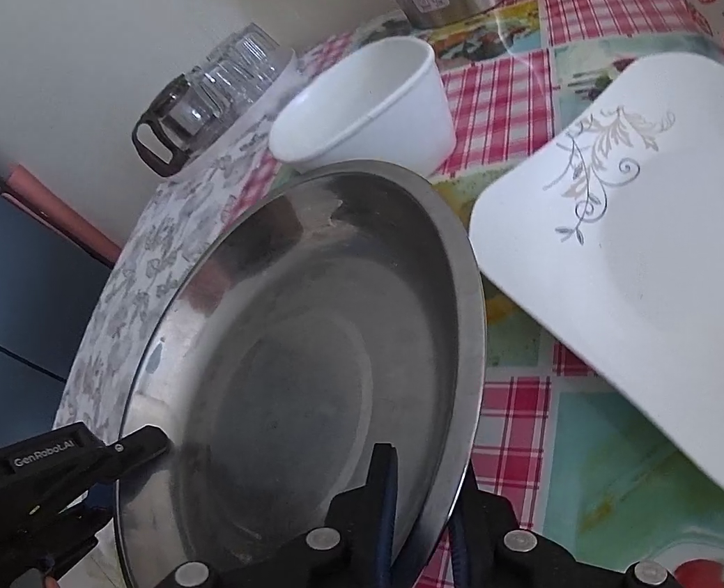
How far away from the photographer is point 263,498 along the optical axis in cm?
17.1

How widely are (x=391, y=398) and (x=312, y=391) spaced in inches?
1.76

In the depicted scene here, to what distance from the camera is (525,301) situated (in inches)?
5.40

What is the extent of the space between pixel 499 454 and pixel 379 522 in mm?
77

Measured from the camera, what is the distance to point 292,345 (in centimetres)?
20.4

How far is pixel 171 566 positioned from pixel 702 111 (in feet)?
1.143

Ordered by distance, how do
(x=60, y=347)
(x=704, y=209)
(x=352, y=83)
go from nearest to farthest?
(x=704, y=209)
(x=352, y=83)
(x=60, y=347)

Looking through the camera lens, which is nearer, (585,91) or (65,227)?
(585,91)

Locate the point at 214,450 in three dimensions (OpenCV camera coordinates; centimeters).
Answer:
(-8.2, 8.1, 21.1)

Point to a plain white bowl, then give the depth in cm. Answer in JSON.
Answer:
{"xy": [373, 112], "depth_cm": 19.8}

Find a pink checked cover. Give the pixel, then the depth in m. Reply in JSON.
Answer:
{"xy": [519, 453], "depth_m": 0.137}

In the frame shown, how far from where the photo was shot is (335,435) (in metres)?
0.162

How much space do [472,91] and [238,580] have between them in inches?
12.09

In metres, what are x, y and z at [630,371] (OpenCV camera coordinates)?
(0.082, 0.022, 0.111)

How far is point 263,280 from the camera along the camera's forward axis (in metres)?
0.238

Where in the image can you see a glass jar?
(212, 91)

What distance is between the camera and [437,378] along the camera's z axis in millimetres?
140

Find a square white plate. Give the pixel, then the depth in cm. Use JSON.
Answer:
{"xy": [714, 279], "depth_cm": 11.8}

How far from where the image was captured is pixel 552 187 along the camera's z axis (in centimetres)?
16.6

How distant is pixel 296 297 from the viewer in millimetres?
218

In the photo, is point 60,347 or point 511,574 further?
point 60,347
